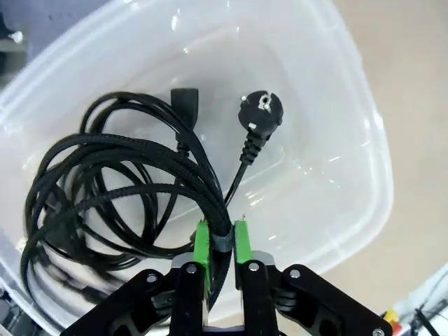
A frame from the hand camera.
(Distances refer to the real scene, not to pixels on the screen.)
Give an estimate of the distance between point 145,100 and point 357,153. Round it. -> About 21 centimetres, straight-line.
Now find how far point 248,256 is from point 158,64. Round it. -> I'd say 18 centimetres.
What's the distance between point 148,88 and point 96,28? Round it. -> Looks like 8 centimetres.
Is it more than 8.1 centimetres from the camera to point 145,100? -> yes
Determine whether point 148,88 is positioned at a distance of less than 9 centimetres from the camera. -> no
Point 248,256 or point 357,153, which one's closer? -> It's point 248,256.
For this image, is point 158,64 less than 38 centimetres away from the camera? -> yes
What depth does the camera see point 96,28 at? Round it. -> Roughly 19 centimetres from the viewpoint.
